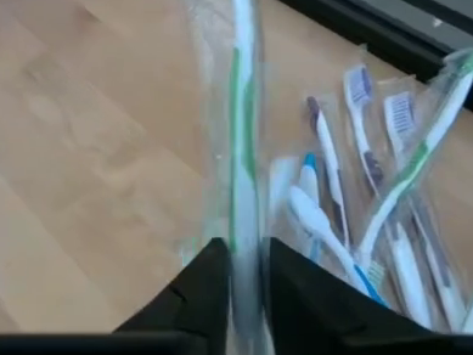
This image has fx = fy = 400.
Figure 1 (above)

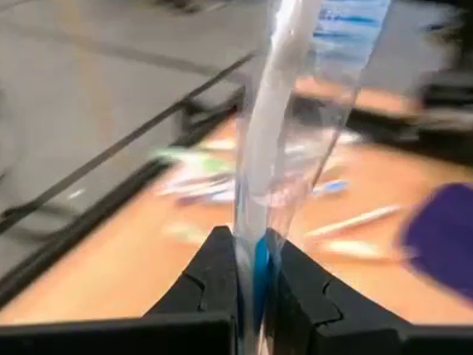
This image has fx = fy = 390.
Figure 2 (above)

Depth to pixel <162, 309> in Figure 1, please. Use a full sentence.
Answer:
Along the camera's viewing axis, pixel <162, 309> in Figure 1 is 6.3 centimeters out.
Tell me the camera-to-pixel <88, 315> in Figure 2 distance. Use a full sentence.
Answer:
Pixel <88, 315> in Figure 2 appears at a camera distance of 38.1 centimeters.
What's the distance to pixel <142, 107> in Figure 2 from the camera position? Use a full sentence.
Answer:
The distance between the lens and pixel <142, 107> in Figure 2 is 252.6 centimeters.
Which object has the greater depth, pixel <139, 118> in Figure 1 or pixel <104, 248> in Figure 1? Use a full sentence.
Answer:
Of the pair pixel <139, 118> in Figure 1 and pixel <104, 248> in Figure 1, the one farther out is pixel <139, 118> in Figure 1.
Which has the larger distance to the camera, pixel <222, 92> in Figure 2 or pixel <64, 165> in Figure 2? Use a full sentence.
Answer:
Of pixel <222, 92> in Figure 2 and pixel <64, 165> in Figure 2, the more distant from the viewpoint is pixel <222, 92> in Figure 2.
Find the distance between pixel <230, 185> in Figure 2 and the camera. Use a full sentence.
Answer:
The depth of pixel <230, 185> in Figure 2 is 52.6 centimeters.
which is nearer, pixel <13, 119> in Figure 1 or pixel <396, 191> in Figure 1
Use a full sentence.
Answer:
Comparing how far pixel <13, 119> in Figure 1 and pixel <396, 191> in Figure 1 are from the camera, the nearer is pixel <396, 191> in Figure 1.
